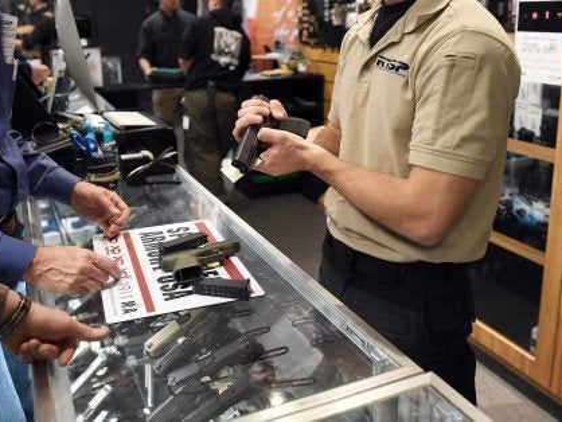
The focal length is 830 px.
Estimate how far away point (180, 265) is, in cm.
184.6
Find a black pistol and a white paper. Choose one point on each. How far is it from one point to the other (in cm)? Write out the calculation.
Black pistol: at (257, 147), depth ≈ 183.6 cm
White paper: at (156, 281), depth ≈ 184.9 cm
Difference across the image ≈ 37.3 cm
Depth difference = 184.9 − 183.6 = 1.3 cm
Distance = √(difference across the image² + depth difference²) = √(37.3² + 1.3²) = 37.3 cm
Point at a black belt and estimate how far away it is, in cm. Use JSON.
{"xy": [387, 265], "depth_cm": 194.3}
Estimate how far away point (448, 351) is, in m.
1.984
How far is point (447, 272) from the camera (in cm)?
193.9
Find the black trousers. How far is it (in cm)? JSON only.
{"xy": [409, 308], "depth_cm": 195.1}
